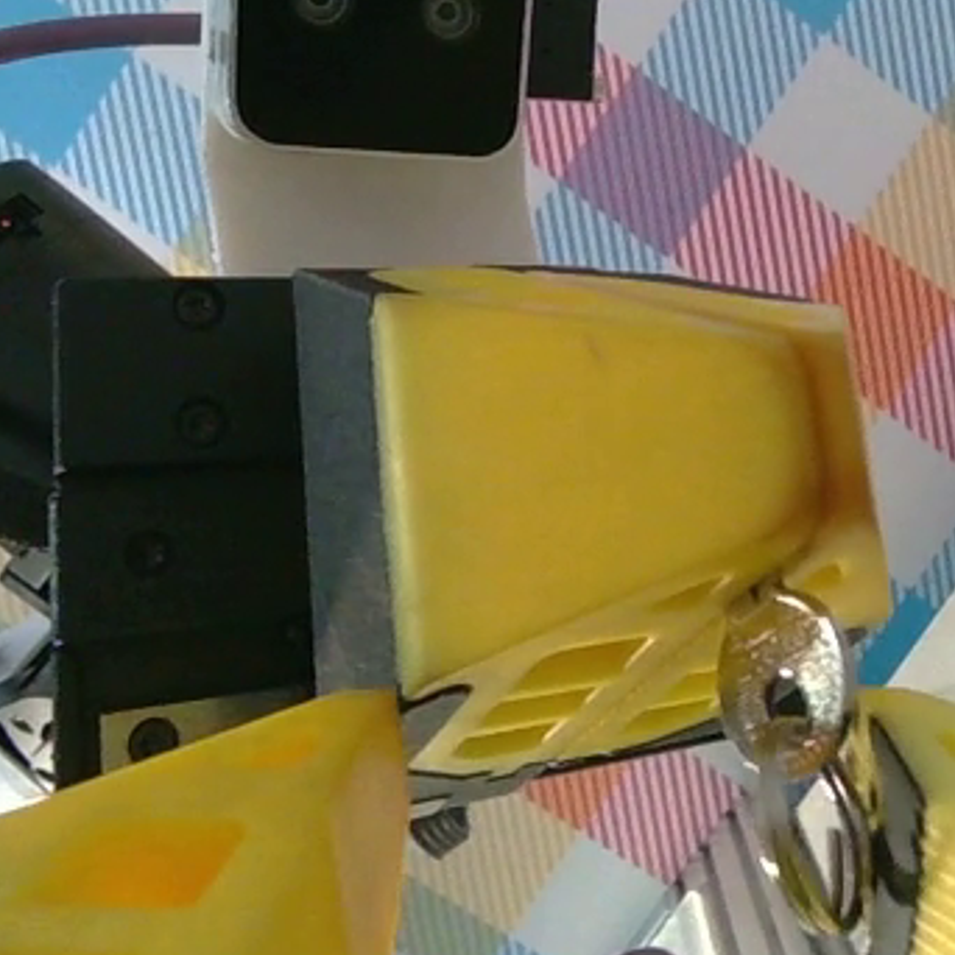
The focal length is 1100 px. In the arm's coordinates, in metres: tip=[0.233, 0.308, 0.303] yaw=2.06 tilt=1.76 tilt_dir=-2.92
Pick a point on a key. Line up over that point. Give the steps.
Key: at (780, 679)
Where the gripper would land: (624, 744)
Gap right in the image: about 0.015 m
Gap up in the image: about -0.009 m, ignoring height (the point only appears above the landing spot because of the viewpoint)
Image right, in the arm's axes = (cos(yaw), sin(yaw)) = (cos(2.06), sin(2.06)) = (-0.470, 0.883)
Image up, in the arm's axes = (-sin(yaw), cos(yaw)) = (-0.883, -0.470)
Move = gap right * image right + gap up * image up = 0.015 * (-0.470, 0.883) + (-0.009) * (-0.883, -0.470) = (0.001, 0.017) m
New position = tip + move = (0.233, 0.308) + (0.001, 0.017) = (0.234, 0.325) m
Length of the move = sqrt(0.001^2 + 0.017^2) = 0.017 m
Lined up before the move (within 0.02 m)? 0.017 < 0.02, so yes
